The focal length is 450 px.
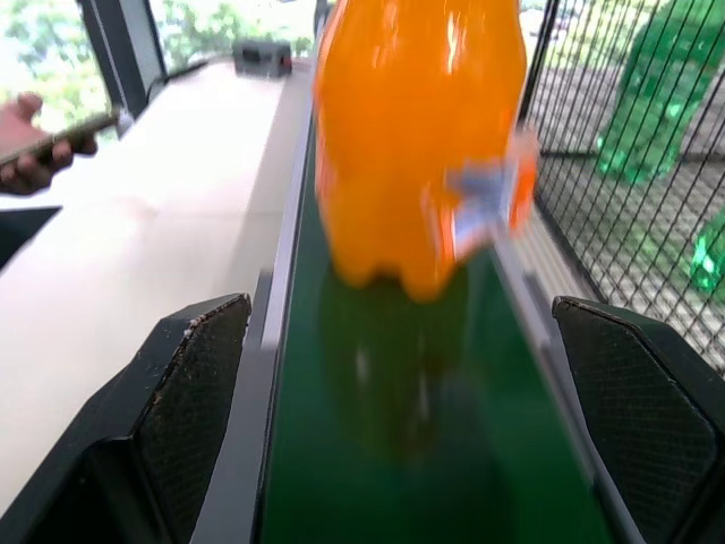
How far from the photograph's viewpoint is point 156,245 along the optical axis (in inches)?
12.71

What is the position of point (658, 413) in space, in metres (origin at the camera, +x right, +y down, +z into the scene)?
(0.044, 0.021, 0.066)

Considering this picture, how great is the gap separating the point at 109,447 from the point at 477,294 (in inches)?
5.19

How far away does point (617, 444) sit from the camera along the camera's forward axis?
76 mm

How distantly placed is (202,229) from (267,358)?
0.22 metres

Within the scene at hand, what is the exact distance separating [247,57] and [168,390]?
57.1cm

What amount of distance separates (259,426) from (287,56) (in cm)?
52.5

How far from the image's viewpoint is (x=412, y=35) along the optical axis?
0.12m

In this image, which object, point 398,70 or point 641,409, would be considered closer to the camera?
point 641,409

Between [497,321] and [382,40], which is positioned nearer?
[382,40]

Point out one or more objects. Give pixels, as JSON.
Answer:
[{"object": "belt", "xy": [431, 453]}, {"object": "bottle", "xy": [416, 137]}, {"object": "phone", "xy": [70, 135]}]

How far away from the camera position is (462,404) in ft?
0.43

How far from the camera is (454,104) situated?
0.394 ft

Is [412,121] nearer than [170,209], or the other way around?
[412,121]

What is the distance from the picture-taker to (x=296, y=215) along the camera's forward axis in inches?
7.99

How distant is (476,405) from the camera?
132mm

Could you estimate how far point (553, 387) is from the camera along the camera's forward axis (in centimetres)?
13.5

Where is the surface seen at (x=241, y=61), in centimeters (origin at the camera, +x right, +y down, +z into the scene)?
(-14.9, -26.3, 55.3)
